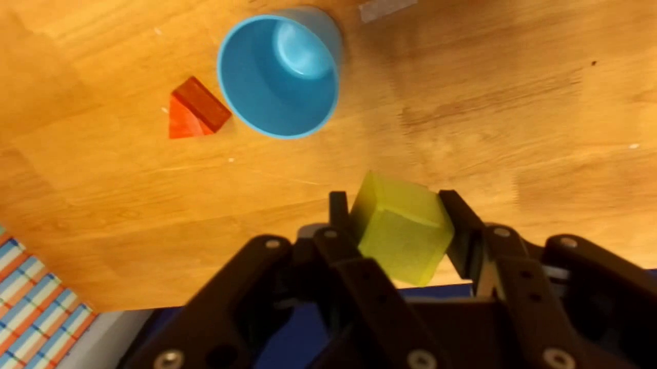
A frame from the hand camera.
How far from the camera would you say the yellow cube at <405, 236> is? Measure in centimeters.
14.1 cm, roughly.
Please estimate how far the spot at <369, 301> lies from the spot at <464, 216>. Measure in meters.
Around 0.071 m, point to point.
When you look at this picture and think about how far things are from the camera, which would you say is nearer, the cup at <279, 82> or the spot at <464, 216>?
The spot at <464, 216>, I think.
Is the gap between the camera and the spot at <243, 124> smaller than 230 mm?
No
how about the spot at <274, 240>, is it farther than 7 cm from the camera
Yes
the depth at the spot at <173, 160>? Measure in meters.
0.422 m from the camera.
